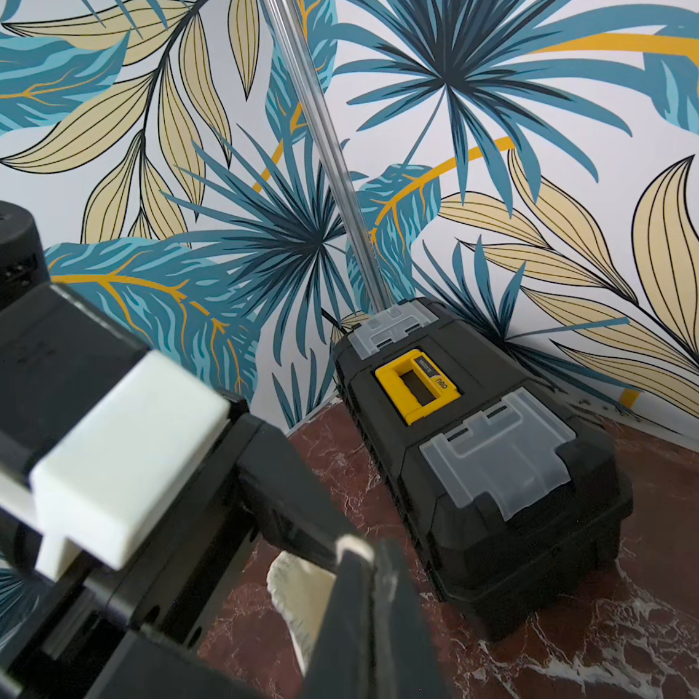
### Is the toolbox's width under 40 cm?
Yes

